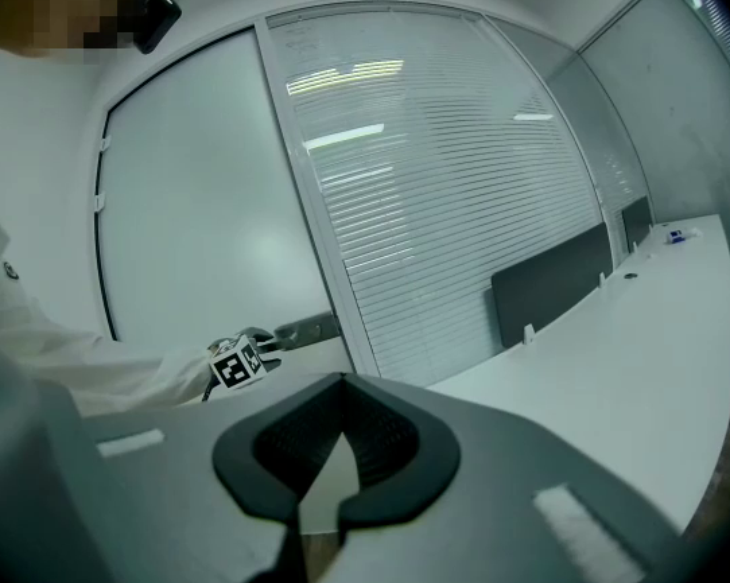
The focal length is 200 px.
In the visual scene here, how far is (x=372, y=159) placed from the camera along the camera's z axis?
0.50m

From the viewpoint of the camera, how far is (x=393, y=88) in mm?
475

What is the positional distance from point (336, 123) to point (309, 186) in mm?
220

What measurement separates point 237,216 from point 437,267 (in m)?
0.57

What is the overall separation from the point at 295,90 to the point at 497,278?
0.82 m

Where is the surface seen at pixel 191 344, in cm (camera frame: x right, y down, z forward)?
(-51.5, 17.1, 48.4)

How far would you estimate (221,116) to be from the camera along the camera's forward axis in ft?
1.37

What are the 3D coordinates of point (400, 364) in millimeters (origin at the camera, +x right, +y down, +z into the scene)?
(104, 210, 575)

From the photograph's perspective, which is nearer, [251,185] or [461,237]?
[251,185]

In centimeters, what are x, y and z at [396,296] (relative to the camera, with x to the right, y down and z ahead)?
(8.6, 1.5, 55.2)

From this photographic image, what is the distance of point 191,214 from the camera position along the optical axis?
1.463 ft

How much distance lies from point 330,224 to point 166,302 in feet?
1.85

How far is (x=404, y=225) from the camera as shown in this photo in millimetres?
533

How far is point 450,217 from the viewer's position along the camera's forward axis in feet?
1.80

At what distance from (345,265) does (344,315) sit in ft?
0.42

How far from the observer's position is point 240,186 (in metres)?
0.46

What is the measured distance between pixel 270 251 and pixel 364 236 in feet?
0.83

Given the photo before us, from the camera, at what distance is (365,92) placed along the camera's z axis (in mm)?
466

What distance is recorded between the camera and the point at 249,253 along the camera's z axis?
19.13 inches
